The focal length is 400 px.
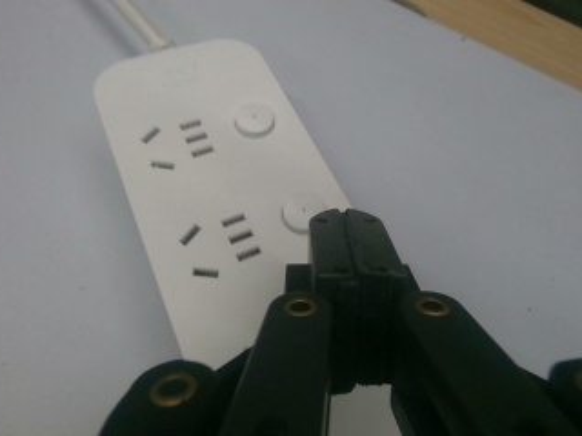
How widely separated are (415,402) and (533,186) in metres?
0.158

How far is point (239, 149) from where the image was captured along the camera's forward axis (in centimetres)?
13.8

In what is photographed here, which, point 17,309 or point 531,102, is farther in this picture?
point 531,102

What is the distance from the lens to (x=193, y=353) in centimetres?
10.6

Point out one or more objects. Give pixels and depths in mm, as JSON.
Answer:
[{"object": "power strip", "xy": [188, 182], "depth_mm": 130}]

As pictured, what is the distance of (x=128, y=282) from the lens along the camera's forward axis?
5.67 inches

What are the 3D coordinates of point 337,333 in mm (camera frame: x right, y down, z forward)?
(9, 22, 77)

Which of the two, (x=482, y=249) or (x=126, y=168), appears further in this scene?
(x=482, y=249)

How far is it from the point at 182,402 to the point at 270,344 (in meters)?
0.015

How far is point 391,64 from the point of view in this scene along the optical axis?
0.209 metres

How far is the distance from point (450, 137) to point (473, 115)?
0.072ft

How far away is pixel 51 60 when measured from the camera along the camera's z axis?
18.5 centimetres

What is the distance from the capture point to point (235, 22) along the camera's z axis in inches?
8.21

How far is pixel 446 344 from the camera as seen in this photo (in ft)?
0.200

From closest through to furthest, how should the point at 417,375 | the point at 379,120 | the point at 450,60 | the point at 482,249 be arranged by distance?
the point at 417,375 < the point at 482,249 < the point at 379,120 < the point at 450,60

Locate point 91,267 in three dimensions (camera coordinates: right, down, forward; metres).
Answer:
(-0.073, 0.018, 0.145)

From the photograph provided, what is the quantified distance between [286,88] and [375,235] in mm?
126

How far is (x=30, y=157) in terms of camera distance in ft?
0.532
